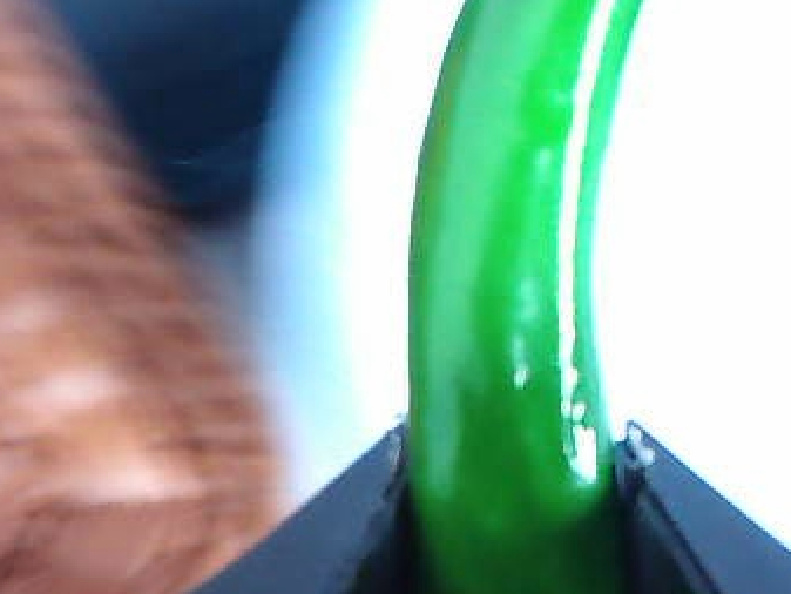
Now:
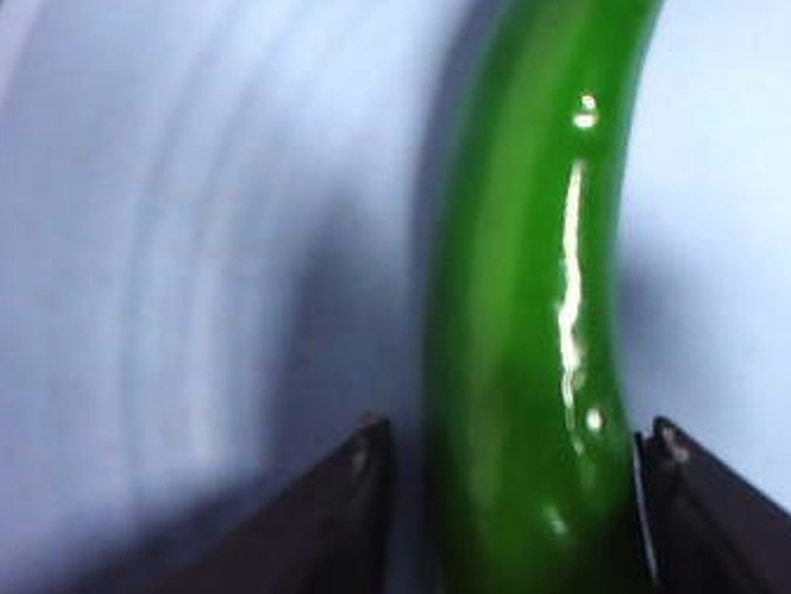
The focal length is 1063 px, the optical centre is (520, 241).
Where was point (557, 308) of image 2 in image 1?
[554, 311]
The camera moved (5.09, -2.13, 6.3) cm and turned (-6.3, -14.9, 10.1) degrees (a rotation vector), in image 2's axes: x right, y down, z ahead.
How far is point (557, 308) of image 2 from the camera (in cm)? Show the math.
In image 1: (554, 311)
Lens distortion: small
With the camera's turn undone = (554, 311) rotated by (6.3, 14.9, -10.1) degrees = (840, 162)
Parallax in x = 840 - 557 = 283 px
Pixels from centre = 840 - 520 = 320 px
Depth = (focal length × move right - pixels from centre × move ahead) / parallax = (1063 × 5.09 - 320 × 6.3) / 283 = (5410.67 - 2016) / 283 = 3394.67 / 283 = 12.0 cm
